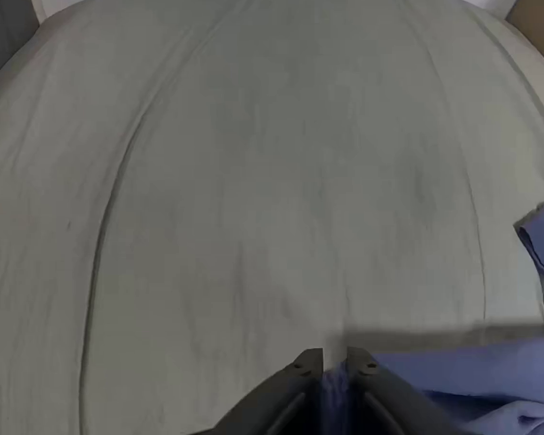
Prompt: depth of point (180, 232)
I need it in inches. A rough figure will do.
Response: 7 inches

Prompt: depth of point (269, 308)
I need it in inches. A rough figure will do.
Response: 6 inches

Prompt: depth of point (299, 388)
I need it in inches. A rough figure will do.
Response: 3 inches

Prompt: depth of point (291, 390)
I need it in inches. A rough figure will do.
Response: 3 inches

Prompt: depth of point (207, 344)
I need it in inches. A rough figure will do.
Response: 5 inches

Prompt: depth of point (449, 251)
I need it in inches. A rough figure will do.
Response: 6 inches

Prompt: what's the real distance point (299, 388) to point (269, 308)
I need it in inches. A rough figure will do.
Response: 3 inches

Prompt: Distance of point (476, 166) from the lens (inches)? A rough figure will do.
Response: 8 inches

